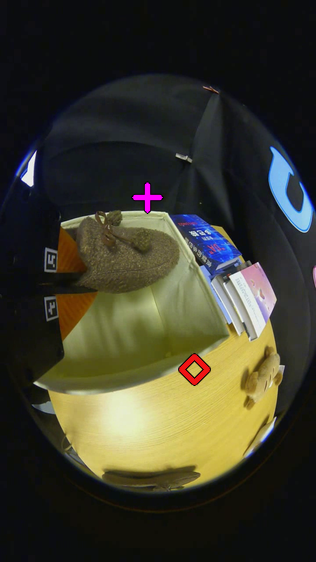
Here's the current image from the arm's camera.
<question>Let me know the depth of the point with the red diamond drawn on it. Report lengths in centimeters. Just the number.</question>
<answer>25.2</answer>
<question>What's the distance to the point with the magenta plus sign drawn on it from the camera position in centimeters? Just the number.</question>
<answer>72.7</answer>
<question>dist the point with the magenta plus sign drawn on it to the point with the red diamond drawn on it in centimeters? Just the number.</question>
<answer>84.1</answer>
